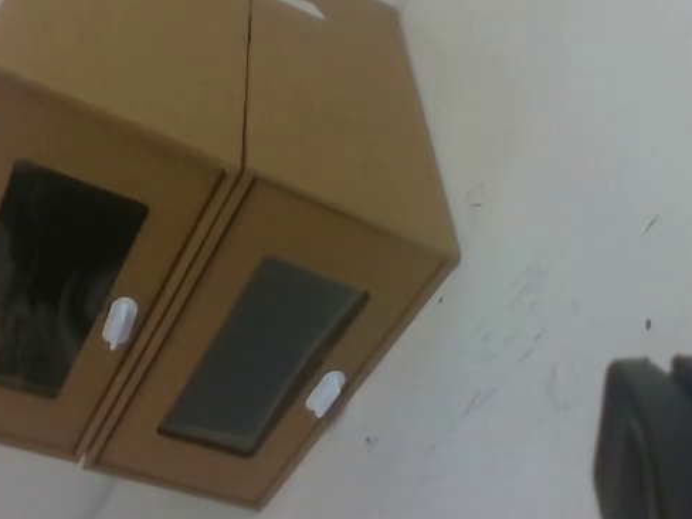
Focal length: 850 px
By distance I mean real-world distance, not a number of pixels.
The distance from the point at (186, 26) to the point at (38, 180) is 153 millimetres.
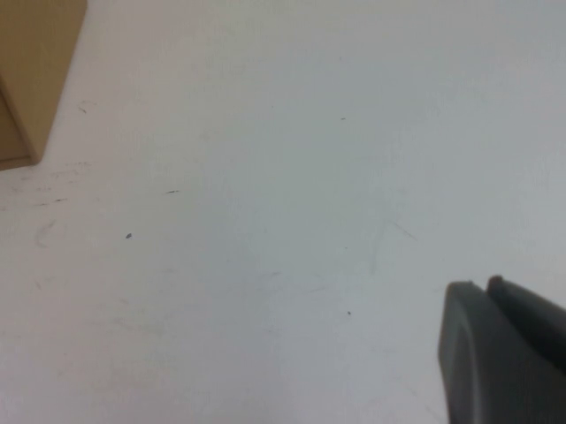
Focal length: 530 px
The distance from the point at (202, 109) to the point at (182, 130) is 34 millimetres.
